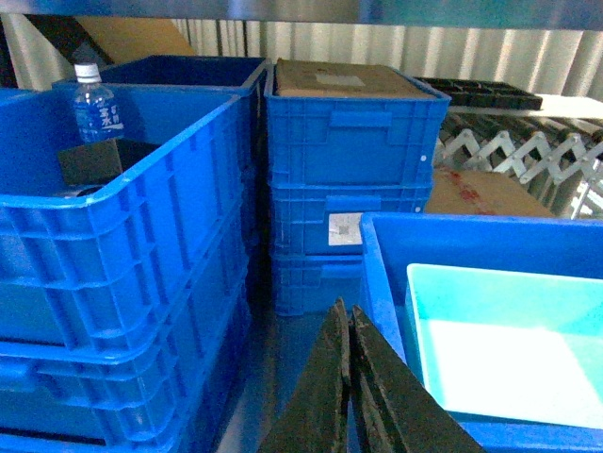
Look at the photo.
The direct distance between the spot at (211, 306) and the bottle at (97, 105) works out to 347 mm.
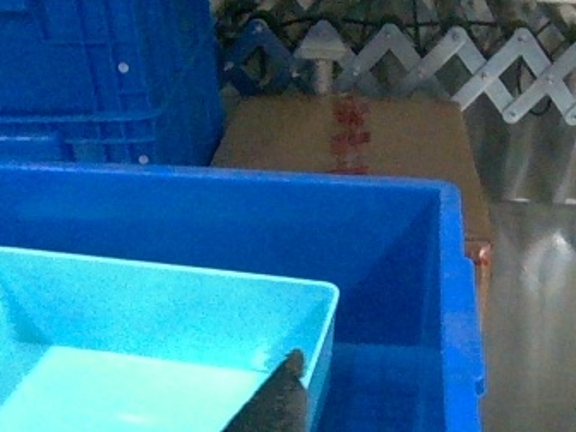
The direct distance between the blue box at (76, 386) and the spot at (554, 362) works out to 611 mm.
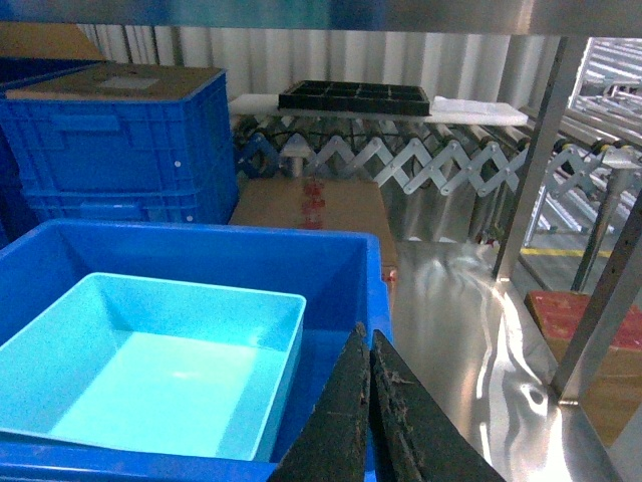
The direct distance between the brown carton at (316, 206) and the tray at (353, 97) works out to 464 mm.
